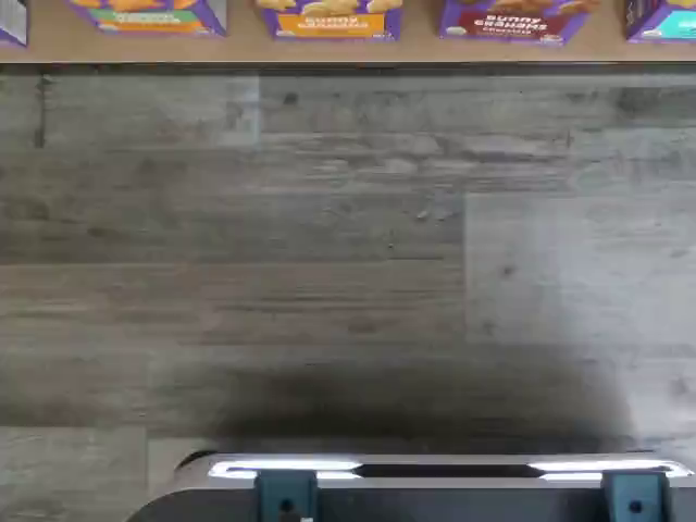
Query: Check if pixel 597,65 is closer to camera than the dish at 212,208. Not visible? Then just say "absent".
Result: absent
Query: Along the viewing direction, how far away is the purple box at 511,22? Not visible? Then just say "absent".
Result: about 65.6 centimetres
